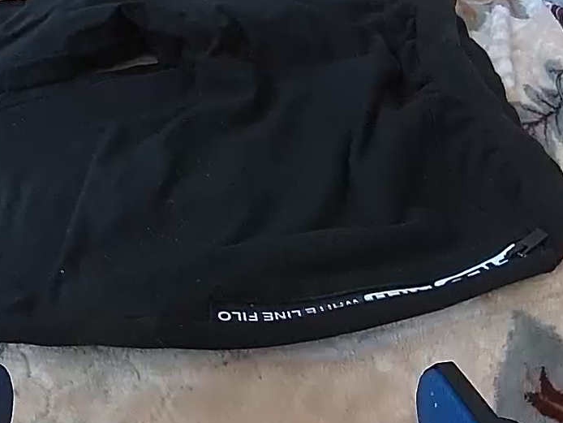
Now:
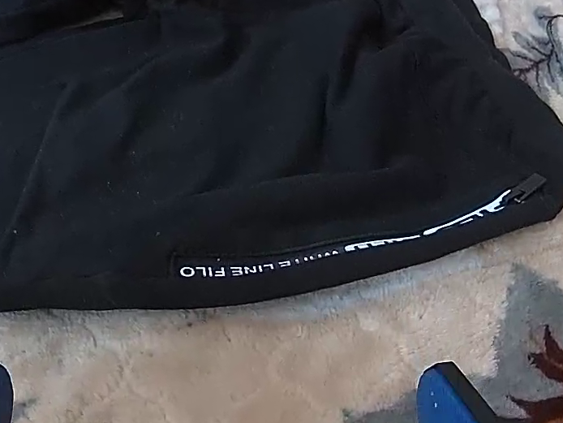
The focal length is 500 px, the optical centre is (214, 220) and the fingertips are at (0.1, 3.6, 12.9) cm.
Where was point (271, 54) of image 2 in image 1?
[299, 109]
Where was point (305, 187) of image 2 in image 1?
[330, 239]
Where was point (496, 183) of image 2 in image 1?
[503, 236]
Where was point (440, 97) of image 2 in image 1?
[454, 152]
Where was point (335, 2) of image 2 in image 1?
[359, 57]
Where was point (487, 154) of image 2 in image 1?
[496, 208]
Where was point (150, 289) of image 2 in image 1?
[191, 331]
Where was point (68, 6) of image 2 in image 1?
[106, 51]
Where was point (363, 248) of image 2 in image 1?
[380, 297]
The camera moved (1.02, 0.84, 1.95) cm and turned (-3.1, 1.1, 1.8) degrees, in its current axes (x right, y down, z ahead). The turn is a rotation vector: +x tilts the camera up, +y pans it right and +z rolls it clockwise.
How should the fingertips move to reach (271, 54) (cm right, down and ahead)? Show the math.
Same point in image 1: (299, 109)
Lens distortion: too large to triangulate
Depth ≈ 25.2 cm
Right of the camera ≈ 3.0 cm
Down from the camera ≈ -8.7 cm
Offset = (right, down, depth) − fingertips = (3.0, -8.7, 25.2) − (0.1, 3.6, 12.9) = (2.9, -12.3, 12.3) cm
Between the fingers? no
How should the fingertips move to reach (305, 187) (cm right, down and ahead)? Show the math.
Same point in image 1: (330, 239)
Lens distortion: too large to triangulate
Depth ≈ 18.2 cm
Right of the camera = (x − centre x) × depth ÷ focal length = (305 − 214) × 18.2 ÷ 500 = 3.3 cm
Down from the camera = (y − centre y) × depth ÷ focal length = (187 − 220) × 18.2 ÷ 500 = -1.2 cm
Offset = (right, down, depth) − fingertips = (3.3, -1.2, 18.2) − (0.1, 3.6, 12.9) = (3.2, -4.8, 5.3) cm
Between the fingers? no
